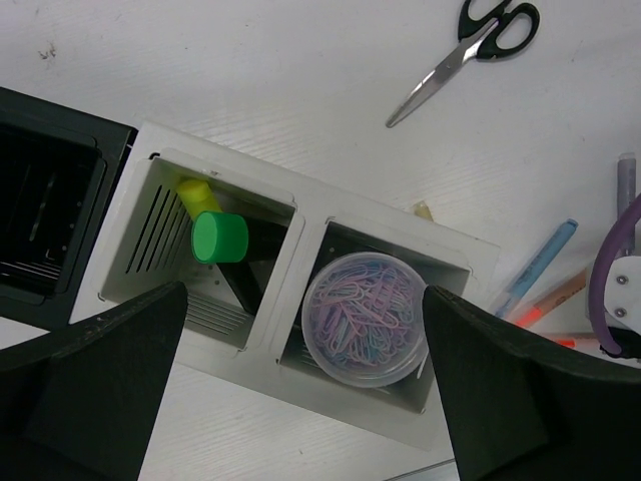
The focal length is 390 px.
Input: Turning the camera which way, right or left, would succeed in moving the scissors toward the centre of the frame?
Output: right
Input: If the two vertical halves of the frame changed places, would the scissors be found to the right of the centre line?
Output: no
